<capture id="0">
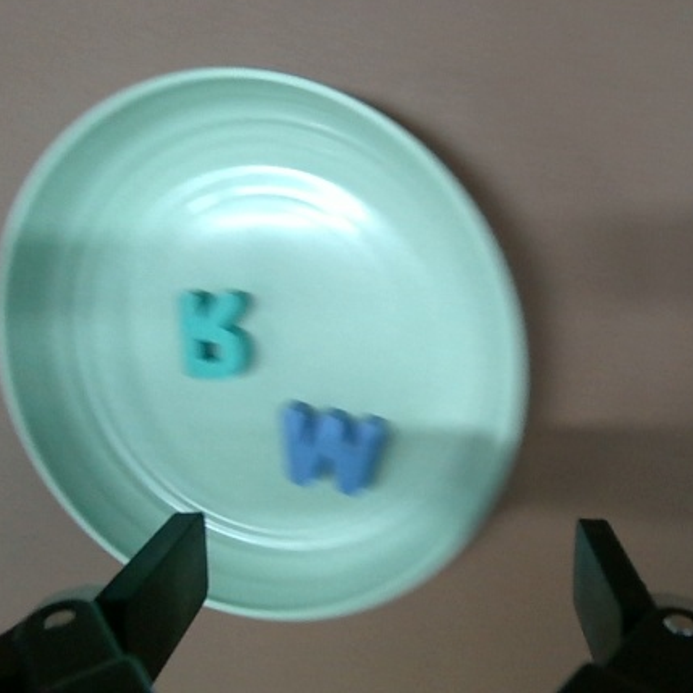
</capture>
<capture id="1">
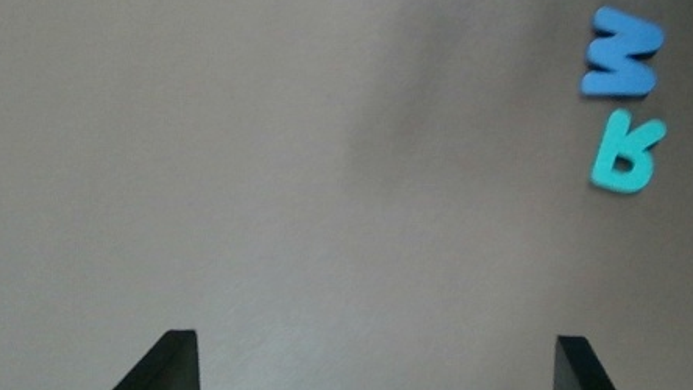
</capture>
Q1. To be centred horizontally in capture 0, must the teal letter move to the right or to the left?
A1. Right.

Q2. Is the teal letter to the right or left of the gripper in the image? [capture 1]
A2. Right.

